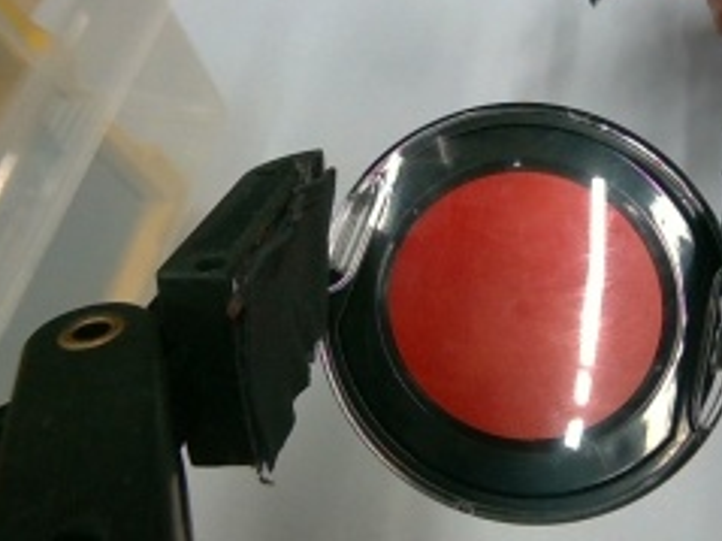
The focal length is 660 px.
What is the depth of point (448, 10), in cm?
40.3
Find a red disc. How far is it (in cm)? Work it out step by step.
Pixel: (524, 285)
Opposite edges: (390, 287), (660, 322)
Span in pixels = sqrt((660 - 390)^2 + (322 - 287)^2) = 272 px
Real span ≈ 3.3 cm
Distance from the camera = focal length * real span / span in pixels = 660 * 3.3 / 272 = 8.0 cm
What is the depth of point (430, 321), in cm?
7.8
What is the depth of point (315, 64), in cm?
38.9
